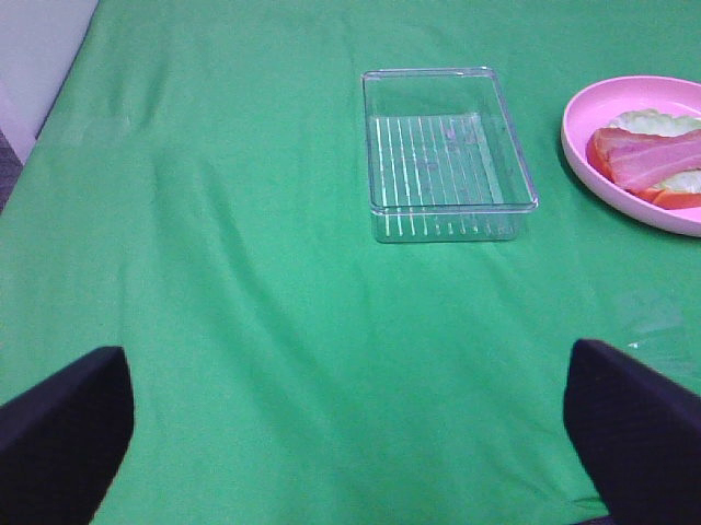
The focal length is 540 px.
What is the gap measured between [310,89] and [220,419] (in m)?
0.378

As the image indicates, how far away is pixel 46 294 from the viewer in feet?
1.408

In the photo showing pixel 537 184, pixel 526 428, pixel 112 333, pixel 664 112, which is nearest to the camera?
pixel 526 428

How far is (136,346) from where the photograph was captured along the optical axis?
0.400 meters

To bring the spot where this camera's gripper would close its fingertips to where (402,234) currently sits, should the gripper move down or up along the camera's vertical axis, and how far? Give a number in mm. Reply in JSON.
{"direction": "up", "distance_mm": 35}

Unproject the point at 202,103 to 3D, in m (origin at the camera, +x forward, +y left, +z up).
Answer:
(0.587, 0.158, 0.146)

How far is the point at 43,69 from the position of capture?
575 millimetres

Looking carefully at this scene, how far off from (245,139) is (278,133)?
0.111 ft

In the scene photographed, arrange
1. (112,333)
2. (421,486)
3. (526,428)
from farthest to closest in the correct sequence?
(112,333) → (526,428) → (421,486)

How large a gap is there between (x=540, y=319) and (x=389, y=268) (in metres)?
0.123

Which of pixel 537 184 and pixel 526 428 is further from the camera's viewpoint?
pixel 537 184

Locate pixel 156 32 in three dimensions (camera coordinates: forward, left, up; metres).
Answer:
(0.677, 0.239, 0.257)

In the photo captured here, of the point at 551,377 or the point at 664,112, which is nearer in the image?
the point at 551,377

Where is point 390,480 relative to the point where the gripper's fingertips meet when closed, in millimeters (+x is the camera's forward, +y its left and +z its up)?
(220, -26, -120)

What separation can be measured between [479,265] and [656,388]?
0.358 m

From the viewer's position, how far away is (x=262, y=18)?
702 mm

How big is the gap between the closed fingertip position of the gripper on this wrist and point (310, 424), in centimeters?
26.0

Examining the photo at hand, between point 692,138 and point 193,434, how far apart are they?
0.498m

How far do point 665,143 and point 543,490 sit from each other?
337 mm

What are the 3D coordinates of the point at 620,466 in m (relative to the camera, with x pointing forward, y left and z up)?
(0.101, -0.051, -0.042)

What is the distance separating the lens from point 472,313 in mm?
418

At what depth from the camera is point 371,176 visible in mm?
481

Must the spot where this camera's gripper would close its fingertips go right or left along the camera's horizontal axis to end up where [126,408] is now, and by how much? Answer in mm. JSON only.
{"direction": "left", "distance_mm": 48}

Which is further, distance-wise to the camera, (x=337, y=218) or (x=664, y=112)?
(x=664, y=112)

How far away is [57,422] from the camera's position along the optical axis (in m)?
0.092

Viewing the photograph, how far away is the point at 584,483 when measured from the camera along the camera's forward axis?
0.339 meters

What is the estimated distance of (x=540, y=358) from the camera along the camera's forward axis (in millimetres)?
395
